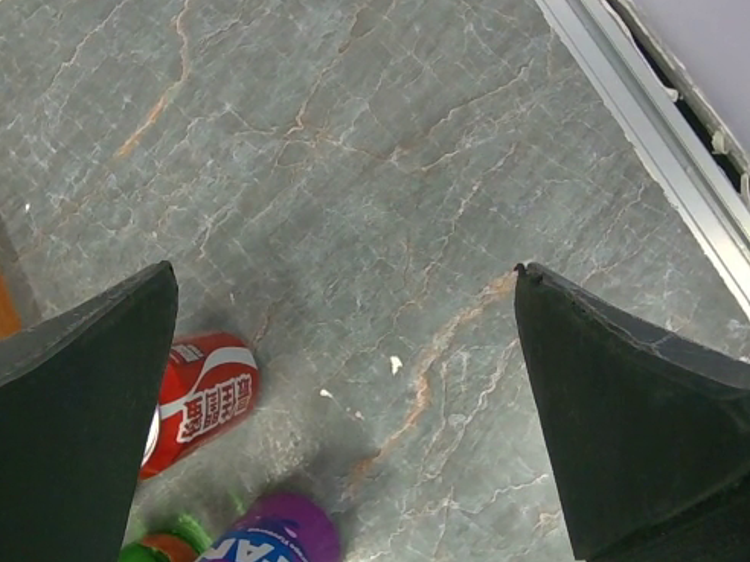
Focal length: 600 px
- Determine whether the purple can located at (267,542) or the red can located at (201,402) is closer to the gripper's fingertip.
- It's the red can.
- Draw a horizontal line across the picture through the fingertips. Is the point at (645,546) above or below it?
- In the picture, the point at (645,546) is below the fingertips.
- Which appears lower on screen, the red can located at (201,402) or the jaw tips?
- In the 2D image, the red can located at (201,402) appears lower than the jaw tips.
